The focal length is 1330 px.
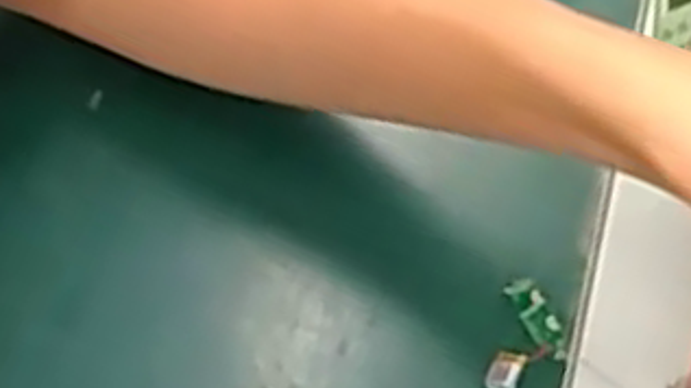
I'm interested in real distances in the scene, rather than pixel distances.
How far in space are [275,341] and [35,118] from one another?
0.385 feet

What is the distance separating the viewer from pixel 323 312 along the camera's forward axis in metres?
0.447

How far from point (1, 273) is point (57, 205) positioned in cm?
3.1

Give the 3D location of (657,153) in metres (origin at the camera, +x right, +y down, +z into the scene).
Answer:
(0.080, -0.010, 0.346)

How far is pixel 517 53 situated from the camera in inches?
14.11

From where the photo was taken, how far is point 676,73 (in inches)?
13.70

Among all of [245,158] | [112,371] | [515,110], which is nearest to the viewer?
[515,110]

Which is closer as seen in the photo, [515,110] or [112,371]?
[515,110]

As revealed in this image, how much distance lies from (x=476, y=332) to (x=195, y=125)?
4.92 inches

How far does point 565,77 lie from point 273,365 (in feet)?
0.476

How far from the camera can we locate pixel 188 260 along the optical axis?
17.80 inches

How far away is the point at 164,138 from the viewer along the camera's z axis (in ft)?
1.550

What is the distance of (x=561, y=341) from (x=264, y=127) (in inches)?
5.32

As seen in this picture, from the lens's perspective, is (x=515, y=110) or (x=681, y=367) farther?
(x=681, y=367)

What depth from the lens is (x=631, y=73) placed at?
349mm

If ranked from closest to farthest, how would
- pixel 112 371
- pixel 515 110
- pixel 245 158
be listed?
pixel 515 110 → pixel 112 371 → pixel 245 158

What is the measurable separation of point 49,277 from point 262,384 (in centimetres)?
8.1

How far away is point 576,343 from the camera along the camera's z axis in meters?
0.445

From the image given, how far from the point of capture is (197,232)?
457mm

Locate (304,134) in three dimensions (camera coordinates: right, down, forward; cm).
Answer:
(-1.5, -2.2, 49.6)

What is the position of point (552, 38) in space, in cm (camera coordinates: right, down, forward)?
(5.5, -4.2, 36.0)

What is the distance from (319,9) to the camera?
15.13 inches
